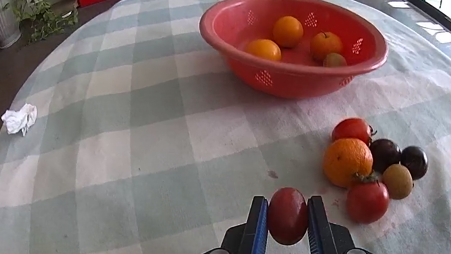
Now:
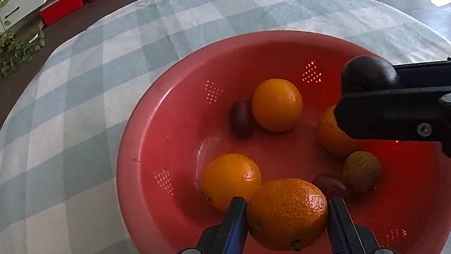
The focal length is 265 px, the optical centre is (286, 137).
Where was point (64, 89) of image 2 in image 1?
[138, 15]
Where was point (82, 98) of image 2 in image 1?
[154, 20]
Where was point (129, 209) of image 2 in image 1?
[205, 31]
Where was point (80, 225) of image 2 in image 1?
[144, 71]
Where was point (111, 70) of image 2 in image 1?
[177, 10]
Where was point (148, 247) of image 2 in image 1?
[213, 42]
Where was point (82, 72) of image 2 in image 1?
[153, 9]
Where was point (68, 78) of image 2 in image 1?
[141, 11]
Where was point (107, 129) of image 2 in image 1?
[174, 34]
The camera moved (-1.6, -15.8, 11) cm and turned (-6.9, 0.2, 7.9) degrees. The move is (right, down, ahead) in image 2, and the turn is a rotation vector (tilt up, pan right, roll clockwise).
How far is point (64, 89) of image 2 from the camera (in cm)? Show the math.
In image 1: (138, 15)
Lens distortion: too large to triangulate
Estimated depth ≈ 23.4 cm
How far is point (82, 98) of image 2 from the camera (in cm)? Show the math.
In image 1: (154, 20)
Lens distortion: too large to triangulate
Estimated depth ≈ 22.8 cm
